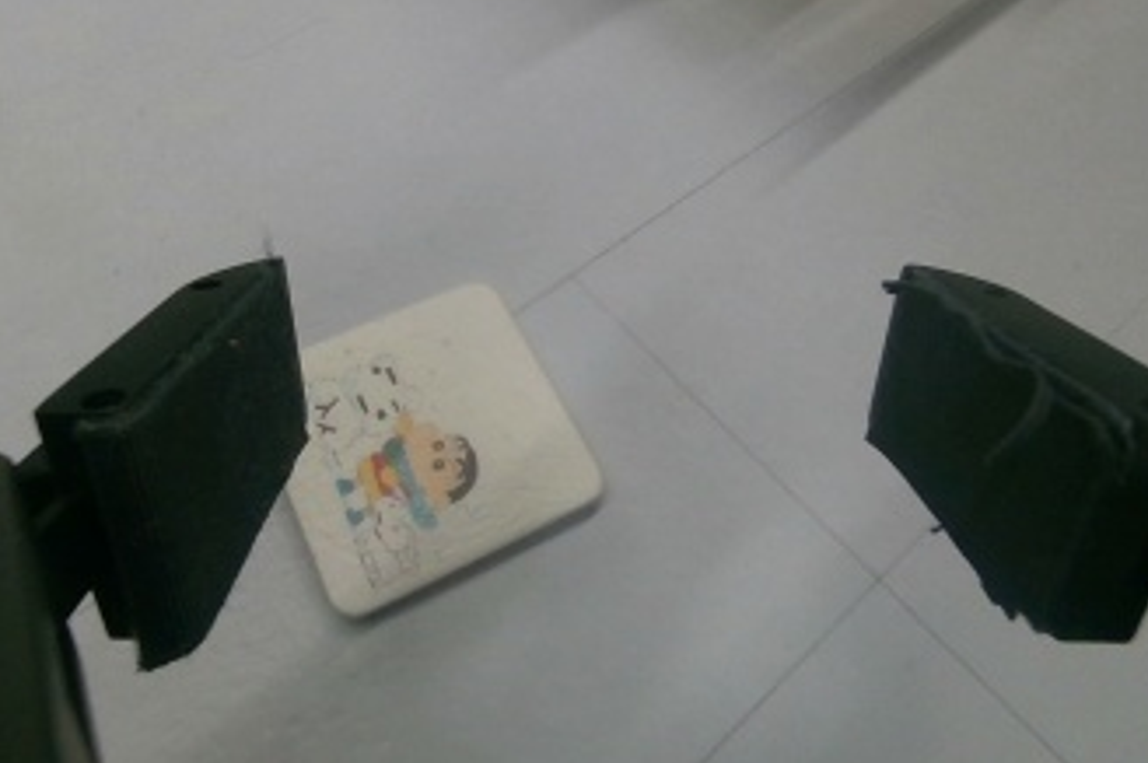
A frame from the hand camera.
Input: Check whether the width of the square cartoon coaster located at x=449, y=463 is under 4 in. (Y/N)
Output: Y
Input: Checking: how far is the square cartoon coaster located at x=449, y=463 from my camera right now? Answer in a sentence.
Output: From the viewpoint of this photo, the square cartoon coaster located at x=449, y=463 is 150 mm away.
